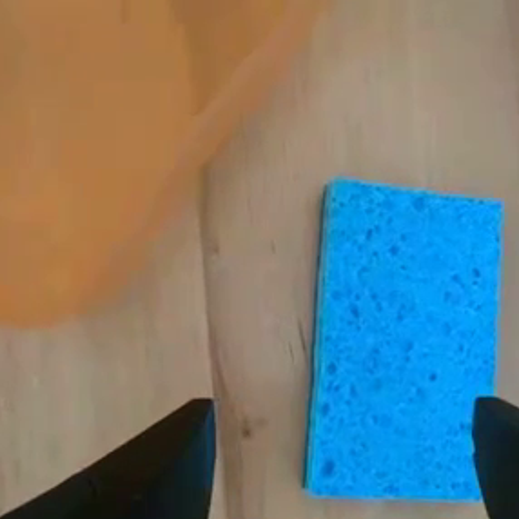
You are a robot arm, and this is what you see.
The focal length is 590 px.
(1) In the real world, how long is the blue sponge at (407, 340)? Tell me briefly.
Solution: Probably 10.2 cm.
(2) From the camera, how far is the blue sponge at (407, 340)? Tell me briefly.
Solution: 19.3 cm, roughly.
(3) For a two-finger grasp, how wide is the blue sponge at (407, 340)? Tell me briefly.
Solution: 6.3 cm
